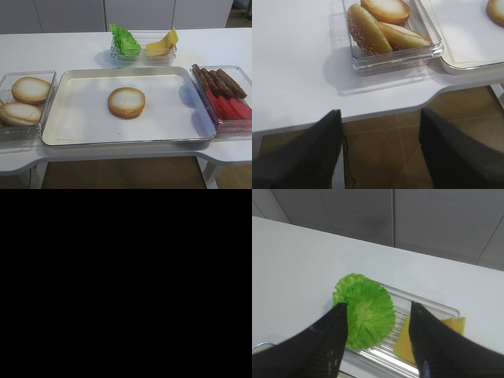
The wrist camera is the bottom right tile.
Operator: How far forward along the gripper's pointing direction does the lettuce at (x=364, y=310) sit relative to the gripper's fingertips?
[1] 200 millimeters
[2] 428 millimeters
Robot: [1]
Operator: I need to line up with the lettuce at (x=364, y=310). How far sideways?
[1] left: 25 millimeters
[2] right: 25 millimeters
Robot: [1]
